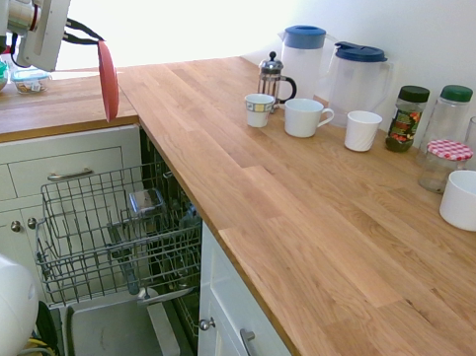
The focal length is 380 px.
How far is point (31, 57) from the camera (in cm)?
82.0
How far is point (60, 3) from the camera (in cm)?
80.6
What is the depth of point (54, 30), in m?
0.822
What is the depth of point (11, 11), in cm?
74.2
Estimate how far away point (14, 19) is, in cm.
75.2
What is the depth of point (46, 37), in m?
0.820
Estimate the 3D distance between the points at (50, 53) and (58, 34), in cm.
4.5
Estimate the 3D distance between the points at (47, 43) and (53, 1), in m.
0.086
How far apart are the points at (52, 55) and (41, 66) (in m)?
0.034
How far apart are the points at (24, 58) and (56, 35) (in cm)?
8.6
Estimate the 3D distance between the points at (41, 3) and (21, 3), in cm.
5.2
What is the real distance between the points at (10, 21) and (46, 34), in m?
0.081
